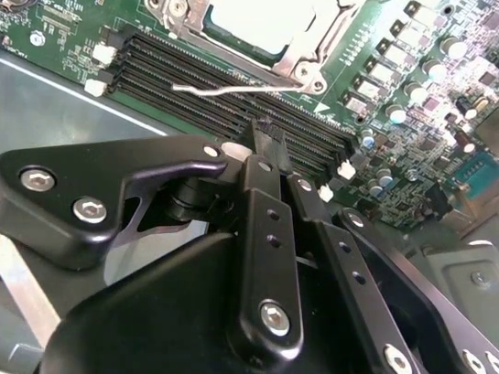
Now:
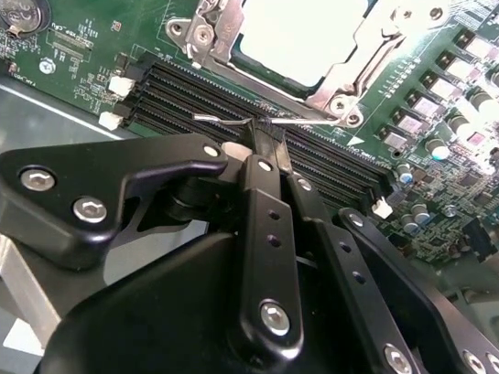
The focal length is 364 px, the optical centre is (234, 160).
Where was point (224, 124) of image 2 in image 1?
[202, 94]
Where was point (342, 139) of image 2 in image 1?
[309, 106]
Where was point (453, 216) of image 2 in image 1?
[415, 180]
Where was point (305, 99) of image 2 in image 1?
[272, 66]
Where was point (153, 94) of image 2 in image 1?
[135, 65]
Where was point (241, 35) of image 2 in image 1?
[211, 6]
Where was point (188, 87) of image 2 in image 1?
[166, 57]
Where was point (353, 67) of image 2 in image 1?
[314, 35]
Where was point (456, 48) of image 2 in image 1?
[406, 17]
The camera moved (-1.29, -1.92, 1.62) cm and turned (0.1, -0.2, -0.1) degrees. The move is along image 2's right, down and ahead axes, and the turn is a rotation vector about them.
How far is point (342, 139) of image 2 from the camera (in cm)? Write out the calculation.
Match in image 1: (309, 106)
Lens distortion: small
Without the rotation = (309, 106) rotated by (-0.1, 0.2, 0.1) degrees = (310, 107)
Disparity in x = 310 - 342 = -32 px
Pixels from centre = 310 - 234 = 76 px
Depth = (focal length * move right - pixels from centre * move ahead) / disparity = (364 * (-1.29) - 76 * 1.62) / (-32) = (-469.56 - 123.12) / (-32) = -592.68 / (-32) = 18.5 cm
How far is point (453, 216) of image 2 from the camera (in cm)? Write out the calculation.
Match in image 1: (415, 180)
Lens distortion: small
Without the rotation = (415, 180) rotated by (-0.1, 0.2, 0.1) degrees = (417, 181)
Disparity in x = 417 - 453 = -36 px
Pixels from centre = 417 - 234 = 183 px
Depth = (focal length * move right - pixels from centre * move ahead) / disparity = (364 * (-1.29) - 183 * 1.62) / (-36) = (-469.56 - 296.46) / (-36) = -766.02 / (-36) = 21.3 cm
